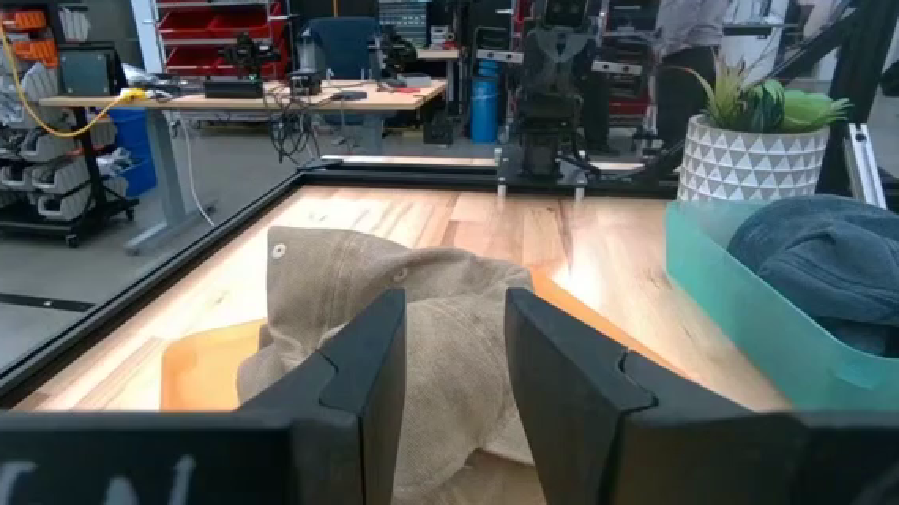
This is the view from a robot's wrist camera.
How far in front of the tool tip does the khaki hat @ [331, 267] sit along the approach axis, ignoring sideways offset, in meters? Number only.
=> 0.141
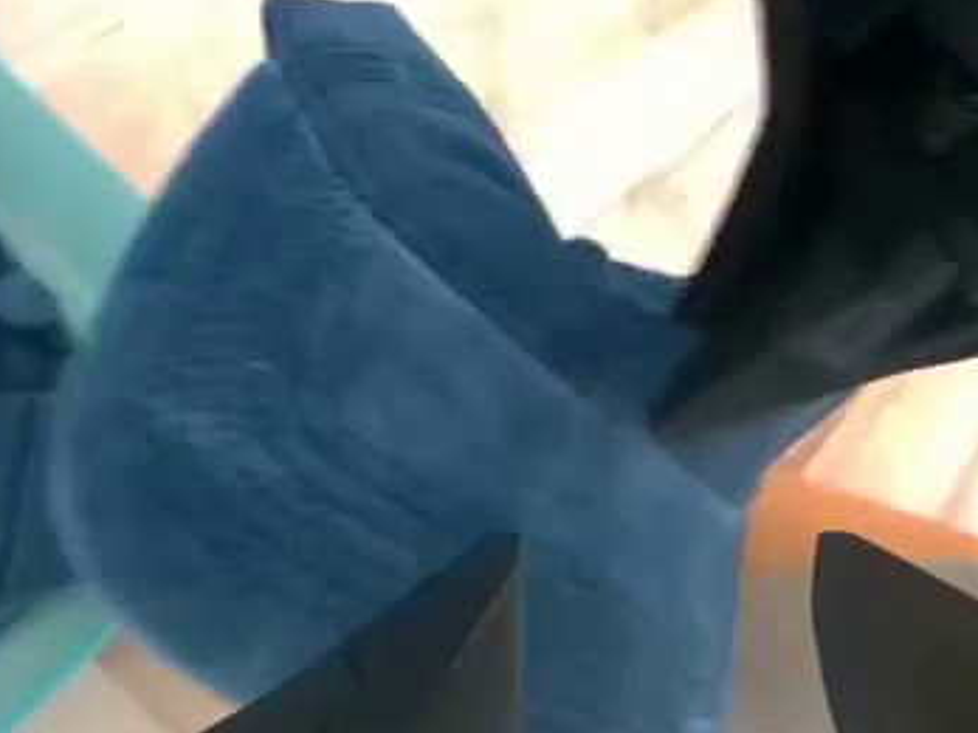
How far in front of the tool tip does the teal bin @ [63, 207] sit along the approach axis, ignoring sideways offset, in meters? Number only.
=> 0.152
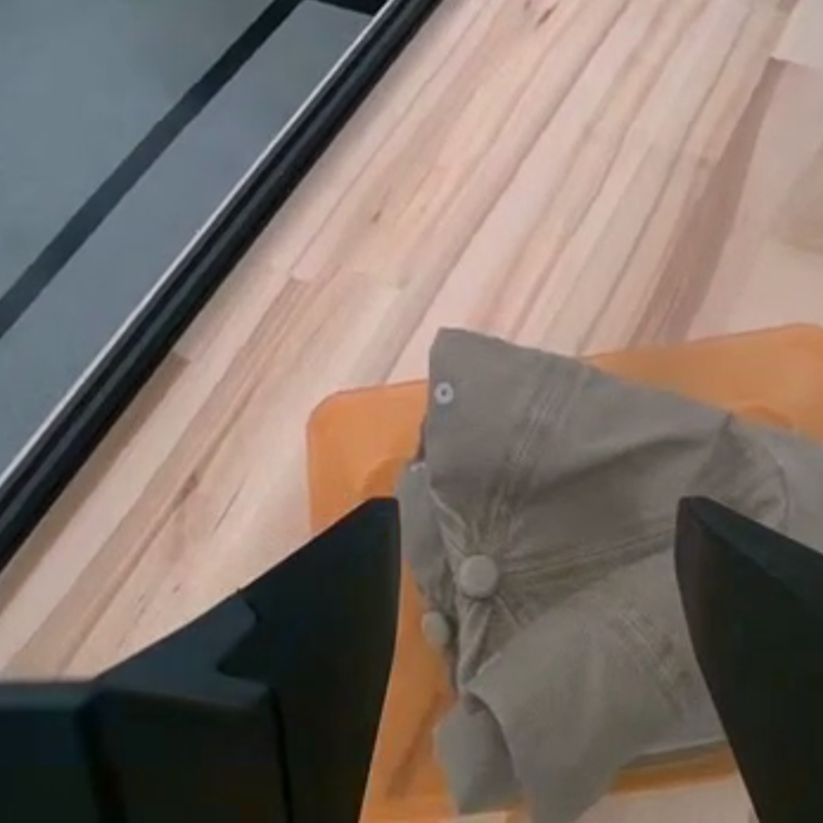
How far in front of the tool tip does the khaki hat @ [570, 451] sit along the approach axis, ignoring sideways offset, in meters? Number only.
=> 0.161
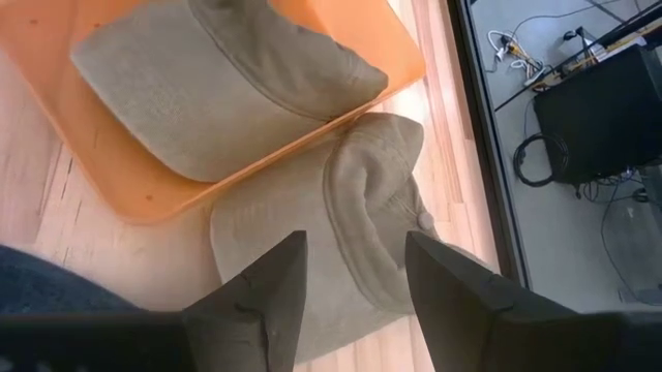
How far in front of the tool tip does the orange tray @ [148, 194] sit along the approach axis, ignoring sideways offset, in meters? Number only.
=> 0.100
